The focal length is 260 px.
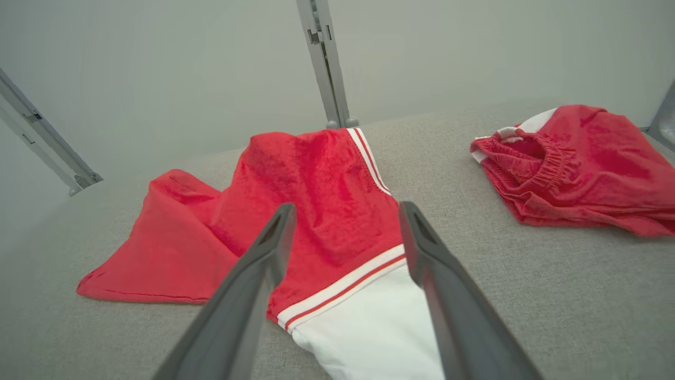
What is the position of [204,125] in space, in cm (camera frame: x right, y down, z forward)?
(-43.8, -21.0, 86.0)

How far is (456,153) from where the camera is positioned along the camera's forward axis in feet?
1.155

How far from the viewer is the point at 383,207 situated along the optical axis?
0.267 metres

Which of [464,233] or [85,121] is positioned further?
[85,121]

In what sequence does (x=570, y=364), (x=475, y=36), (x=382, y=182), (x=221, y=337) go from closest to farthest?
(x=221, y=337) → (x=570, y=364) → (x=382, y=182) → (x=475, y=36)

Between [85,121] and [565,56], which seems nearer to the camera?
[565,56]

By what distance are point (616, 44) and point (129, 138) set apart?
4.963 ft

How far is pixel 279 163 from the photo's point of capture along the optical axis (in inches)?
10.61

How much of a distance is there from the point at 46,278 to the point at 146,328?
23.4 cm

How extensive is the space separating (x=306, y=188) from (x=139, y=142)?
0.937 m

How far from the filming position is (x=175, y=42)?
0.705 metres

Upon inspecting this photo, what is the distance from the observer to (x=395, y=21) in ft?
2.171

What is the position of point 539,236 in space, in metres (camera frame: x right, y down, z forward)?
(0.190, 0.045, 0.237)

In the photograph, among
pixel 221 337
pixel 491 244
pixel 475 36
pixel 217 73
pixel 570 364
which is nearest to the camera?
pixel 221 337

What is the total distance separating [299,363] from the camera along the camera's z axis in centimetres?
20.6

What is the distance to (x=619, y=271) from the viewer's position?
0.201 m

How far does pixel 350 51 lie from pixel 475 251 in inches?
25.58

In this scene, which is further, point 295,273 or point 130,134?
point 130,134

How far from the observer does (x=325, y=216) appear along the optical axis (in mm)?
259

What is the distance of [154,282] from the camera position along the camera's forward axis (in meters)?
0.279

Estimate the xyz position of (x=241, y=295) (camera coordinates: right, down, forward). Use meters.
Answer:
(-0.024, 0.028, 0.067)

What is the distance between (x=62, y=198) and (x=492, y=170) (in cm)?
123.1

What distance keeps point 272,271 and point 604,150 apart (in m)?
0.341
